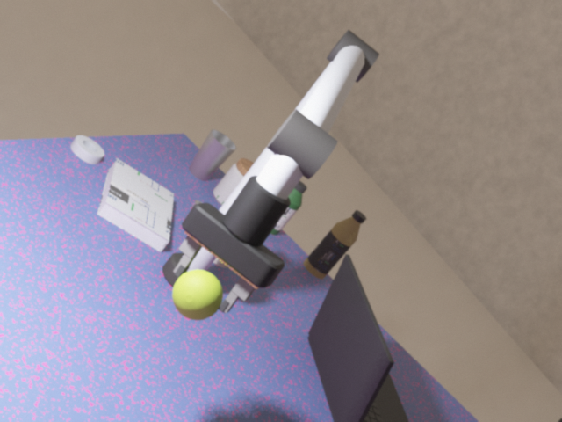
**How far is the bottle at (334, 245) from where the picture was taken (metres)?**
2.14 metres

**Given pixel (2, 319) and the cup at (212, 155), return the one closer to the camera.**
Pixel (2, 319)

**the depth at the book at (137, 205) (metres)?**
1.81 metres

